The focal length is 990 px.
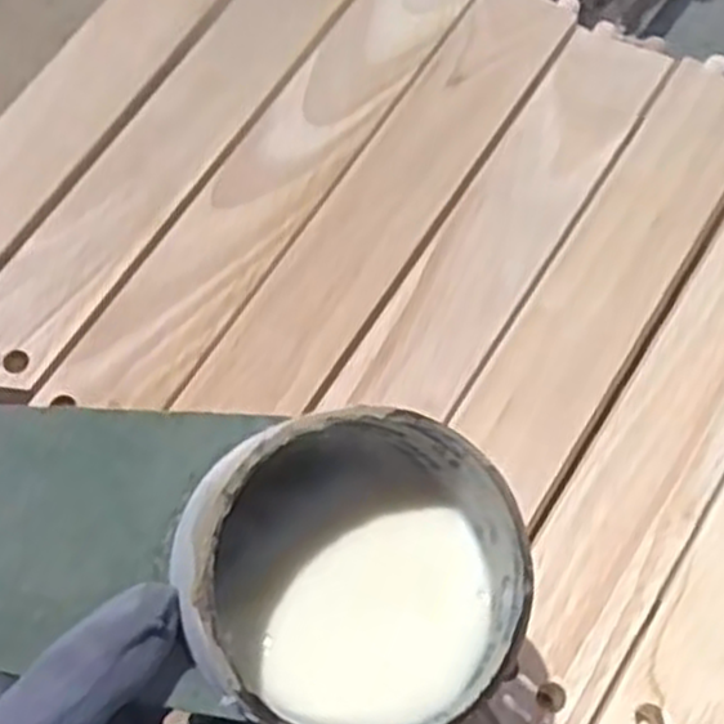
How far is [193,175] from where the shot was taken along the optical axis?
1.365 ft

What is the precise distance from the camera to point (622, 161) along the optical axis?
0.42m

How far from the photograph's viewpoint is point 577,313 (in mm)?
386

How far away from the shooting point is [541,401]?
368 millimetres

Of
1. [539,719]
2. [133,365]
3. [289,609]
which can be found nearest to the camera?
[289,609]

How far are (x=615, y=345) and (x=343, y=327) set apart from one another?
0.336 feet

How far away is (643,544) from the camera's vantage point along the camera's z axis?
339 millimetres

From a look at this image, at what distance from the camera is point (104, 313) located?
38.8cm

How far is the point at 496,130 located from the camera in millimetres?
428

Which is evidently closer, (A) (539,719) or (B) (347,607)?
(B) (347,607)

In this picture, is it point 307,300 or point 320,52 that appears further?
point 320,52

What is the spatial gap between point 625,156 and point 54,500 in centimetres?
27.9

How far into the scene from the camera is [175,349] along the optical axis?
0.38 m

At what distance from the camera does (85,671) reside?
0.749 ft

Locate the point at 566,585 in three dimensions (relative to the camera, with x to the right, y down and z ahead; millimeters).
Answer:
(69, 76, 331)

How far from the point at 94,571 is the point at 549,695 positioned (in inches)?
6.21

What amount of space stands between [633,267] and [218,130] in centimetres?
17.8

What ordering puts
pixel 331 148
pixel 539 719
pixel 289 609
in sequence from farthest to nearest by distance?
pixel 331 148 > pixel 539 719 > pixel 289 609

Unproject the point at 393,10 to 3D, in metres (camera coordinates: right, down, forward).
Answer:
(0.014, -0.153, 0.457)

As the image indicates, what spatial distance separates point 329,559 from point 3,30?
730 mm

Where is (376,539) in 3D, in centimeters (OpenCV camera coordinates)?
(0.4, 4.8, 26.4)

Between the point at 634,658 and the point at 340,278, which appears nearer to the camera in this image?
the point at 634,658

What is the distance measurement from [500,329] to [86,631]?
20.4 cm
